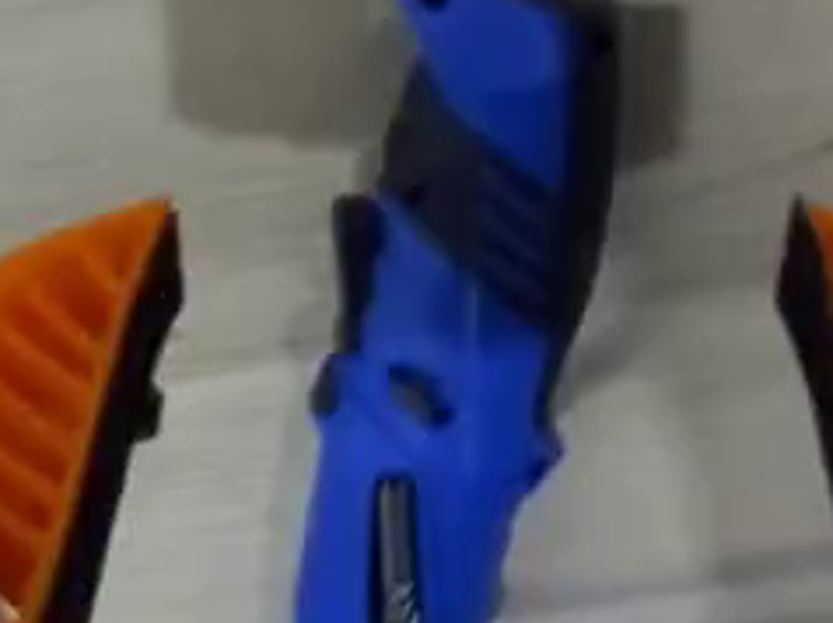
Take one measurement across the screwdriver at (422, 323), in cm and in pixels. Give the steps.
True span ≈ 4.5 cm
Endpoints: (345, 308), (565, 352)
Span in pixels = √((565 - 345)² + (352 - 308)²) = 224 px
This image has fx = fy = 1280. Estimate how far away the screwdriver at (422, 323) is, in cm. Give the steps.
Distance = focal length × true span / span in pixels = 1280 × 4.5 / 224 = 25.7 cm
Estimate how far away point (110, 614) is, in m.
0.330
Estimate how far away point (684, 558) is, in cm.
32.5
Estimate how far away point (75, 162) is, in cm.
27.6
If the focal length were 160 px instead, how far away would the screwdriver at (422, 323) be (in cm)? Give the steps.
Distance = focal length × true span / span in pixels = 160 × 4.5 / 224 = 3.2 cm
